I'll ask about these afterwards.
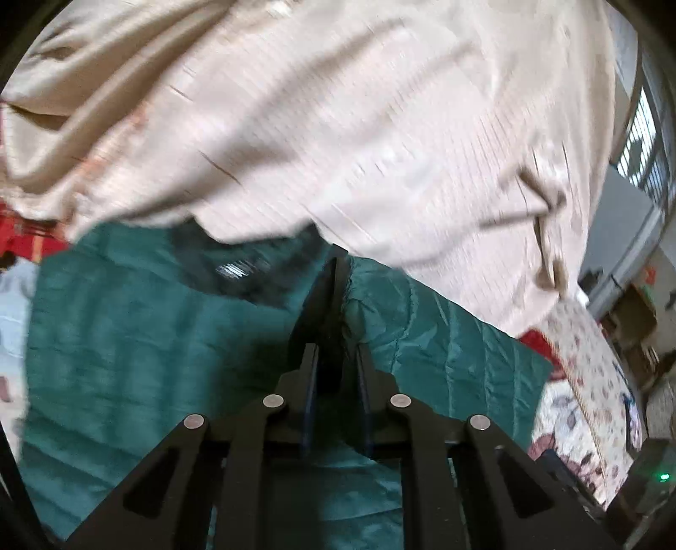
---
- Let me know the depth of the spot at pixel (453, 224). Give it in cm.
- 31.2 cm.
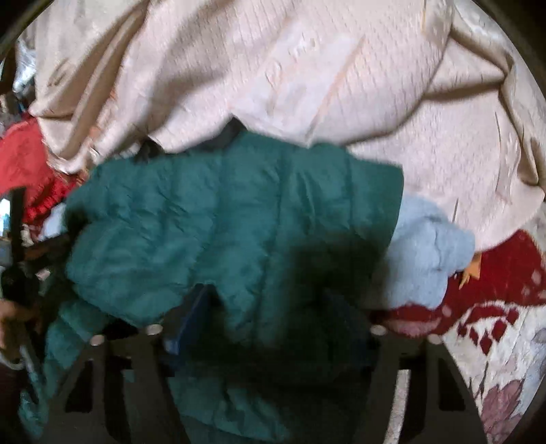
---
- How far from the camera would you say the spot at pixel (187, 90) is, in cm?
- 23.2 cm.
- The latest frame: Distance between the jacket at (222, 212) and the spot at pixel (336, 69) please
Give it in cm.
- 20.4 cm.
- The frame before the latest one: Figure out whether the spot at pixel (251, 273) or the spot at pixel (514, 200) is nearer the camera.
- The spot at pixel (251, 273).
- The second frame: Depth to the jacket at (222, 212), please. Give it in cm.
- 15.1 cm.
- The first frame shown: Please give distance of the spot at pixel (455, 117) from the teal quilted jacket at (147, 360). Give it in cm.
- 45.2 cm.
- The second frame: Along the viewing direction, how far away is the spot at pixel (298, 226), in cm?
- 13.8 cm.
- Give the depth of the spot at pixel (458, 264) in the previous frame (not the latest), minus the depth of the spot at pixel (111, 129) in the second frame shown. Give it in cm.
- 11.2 cm.
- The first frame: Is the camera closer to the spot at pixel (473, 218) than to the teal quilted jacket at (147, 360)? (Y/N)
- N.
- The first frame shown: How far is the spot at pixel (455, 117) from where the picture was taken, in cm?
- 29.1 cm.
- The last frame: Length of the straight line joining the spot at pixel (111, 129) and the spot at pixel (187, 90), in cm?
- 16.6 cm.
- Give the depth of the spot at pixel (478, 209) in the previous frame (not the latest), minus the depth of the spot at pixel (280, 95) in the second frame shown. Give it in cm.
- 9.8 cm.
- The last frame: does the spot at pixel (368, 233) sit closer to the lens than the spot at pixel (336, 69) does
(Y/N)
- Y.
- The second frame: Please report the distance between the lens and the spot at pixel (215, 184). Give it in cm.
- 15.8 cm.
